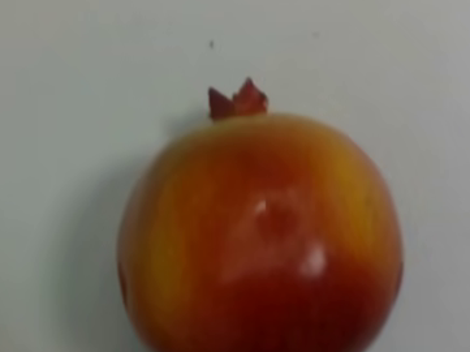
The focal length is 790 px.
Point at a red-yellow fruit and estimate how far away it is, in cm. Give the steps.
Location: (261, 254)
Edges: (146, 172), (377, 334)
Apparent size = √((377 - 146)² + (334 - 172)²) = 282 px
True size ≈ 7.0 cm
Depth = focal length · true size / apparent size = 790 · 7.0 / 282 = 19.6 cm
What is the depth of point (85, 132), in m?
0.252
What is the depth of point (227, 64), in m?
0.249
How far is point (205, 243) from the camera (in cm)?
18.4
